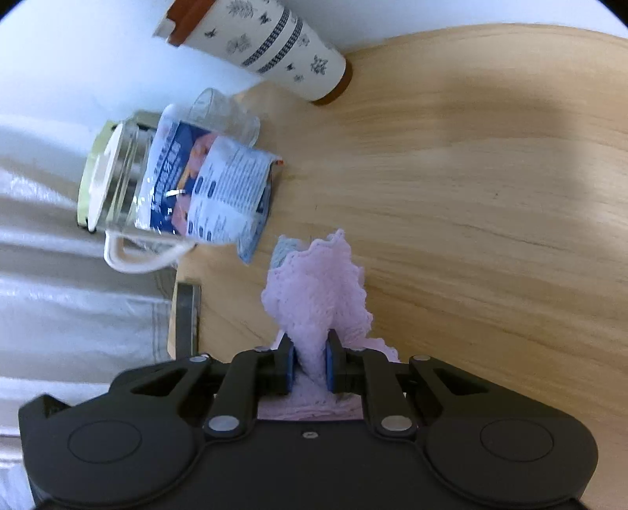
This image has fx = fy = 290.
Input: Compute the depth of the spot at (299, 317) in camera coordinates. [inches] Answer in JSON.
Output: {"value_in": 4.9}
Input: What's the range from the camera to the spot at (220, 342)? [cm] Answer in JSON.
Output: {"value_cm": 38.0}
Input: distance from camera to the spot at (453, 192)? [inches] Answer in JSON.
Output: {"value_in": 7.1}
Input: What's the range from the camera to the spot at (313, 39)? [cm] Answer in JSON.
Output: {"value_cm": 20.5}
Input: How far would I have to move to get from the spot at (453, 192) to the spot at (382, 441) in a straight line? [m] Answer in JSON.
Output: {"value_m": 0.178}
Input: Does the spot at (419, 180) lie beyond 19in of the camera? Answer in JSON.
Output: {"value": false}
